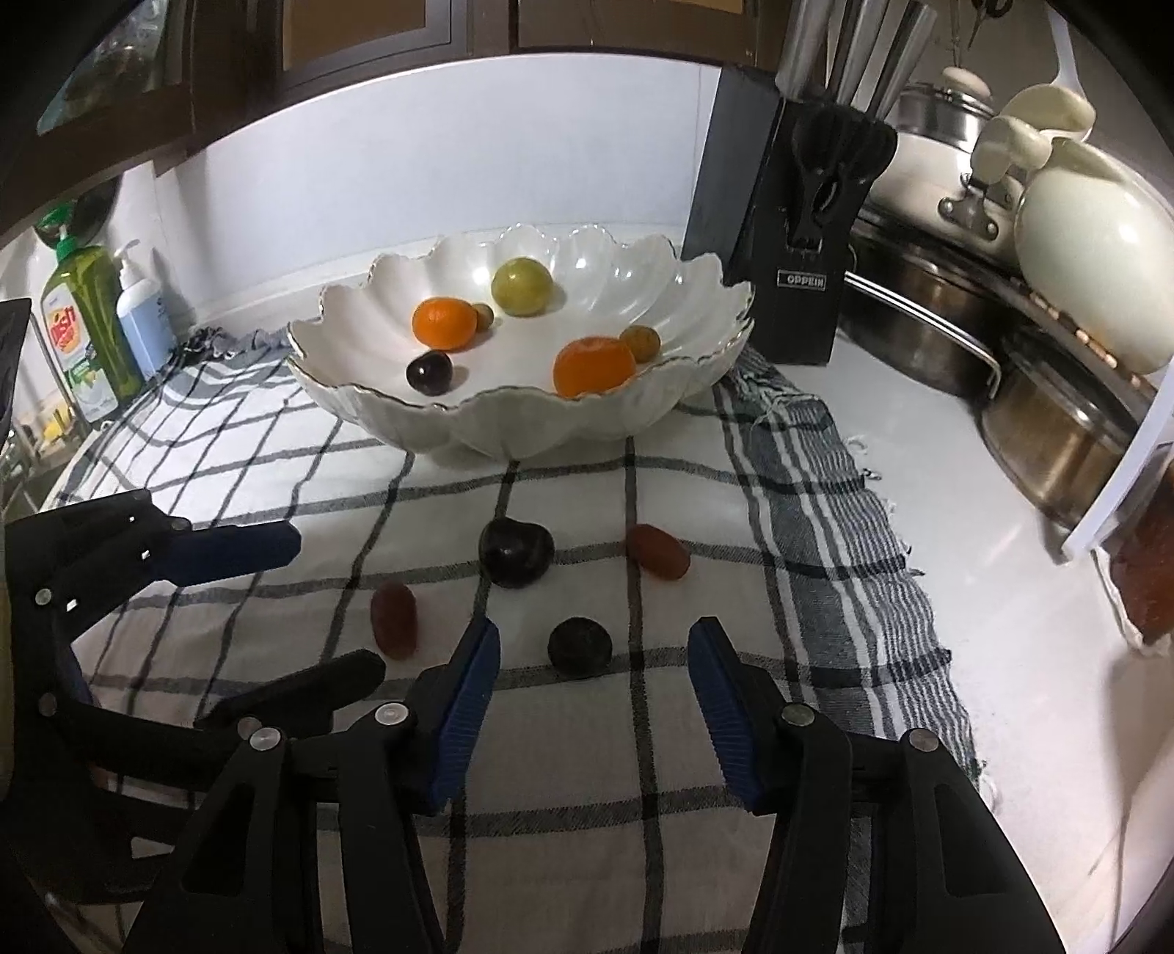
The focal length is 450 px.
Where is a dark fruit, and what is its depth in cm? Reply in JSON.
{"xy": [579, 644], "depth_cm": 15.0}
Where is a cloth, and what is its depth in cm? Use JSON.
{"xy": [573, 748], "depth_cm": 13.4}
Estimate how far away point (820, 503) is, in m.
0.21
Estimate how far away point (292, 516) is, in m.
0.20
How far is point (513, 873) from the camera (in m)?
0.10
